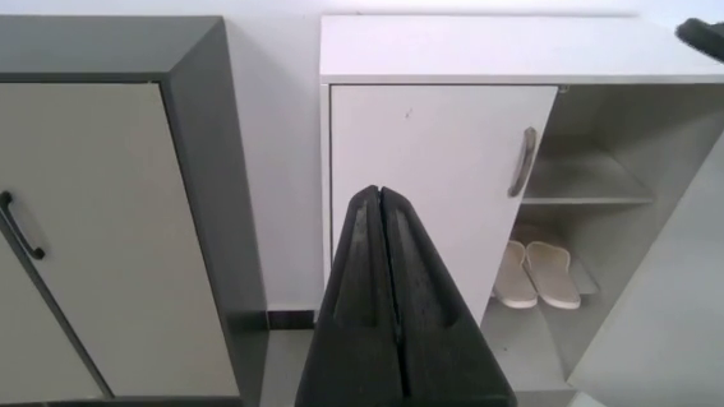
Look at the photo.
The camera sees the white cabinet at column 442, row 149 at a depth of 49.1 centimeters.
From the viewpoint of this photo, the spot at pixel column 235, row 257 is 70.7 centimeters away.
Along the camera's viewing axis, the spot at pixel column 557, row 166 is 70.9 centimeters out.
